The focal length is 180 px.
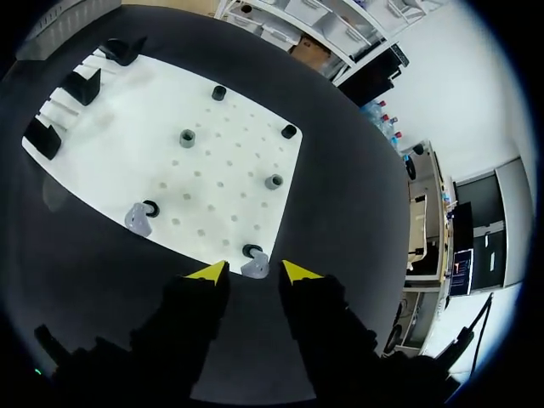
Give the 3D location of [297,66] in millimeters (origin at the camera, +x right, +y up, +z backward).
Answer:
(62, 221, -238)

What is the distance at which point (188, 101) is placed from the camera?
0.138 meters

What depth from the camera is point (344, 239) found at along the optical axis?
7.74 inches

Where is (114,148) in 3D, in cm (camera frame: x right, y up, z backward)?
(-11.6, 4.0, -10.3)

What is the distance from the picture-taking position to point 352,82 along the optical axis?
3.835 ft

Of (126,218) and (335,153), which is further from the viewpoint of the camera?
(335,153)

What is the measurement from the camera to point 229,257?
129mm

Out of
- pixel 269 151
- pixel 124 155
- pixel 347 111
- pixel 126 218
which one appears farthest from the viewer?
pixel 347 111

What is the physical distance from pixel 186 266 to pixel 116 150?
0.106 m

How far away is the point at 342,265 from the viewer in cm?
18.8

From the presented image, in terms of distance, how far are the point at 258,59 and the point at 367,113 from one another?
5.258ft

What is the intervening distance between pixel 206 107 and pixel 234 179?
0.244ft

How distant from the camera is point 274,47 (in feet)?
0.750

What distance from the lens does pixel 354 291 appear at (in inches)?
7.58

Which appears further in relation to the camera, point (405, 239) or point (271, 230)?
point (405, 239)

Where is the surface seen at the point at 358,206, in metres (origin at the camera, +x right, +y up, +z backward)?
(0.133, -0.012, -0.221)

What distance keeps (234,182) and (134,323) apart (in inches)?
5.74

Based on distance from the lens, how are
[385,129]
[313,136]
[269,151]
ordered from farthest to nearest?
[385,129] > [313,136] > [269,151]

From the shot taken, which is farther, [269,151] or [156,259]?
[269,151]

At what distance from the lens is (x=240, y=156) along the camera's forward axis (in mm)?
151

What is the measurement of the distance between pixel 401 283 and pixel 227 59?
0.519 meters

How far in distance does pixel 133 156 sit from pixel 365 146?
0.331 m

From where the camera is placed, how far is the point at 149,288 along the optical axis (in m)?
0.102
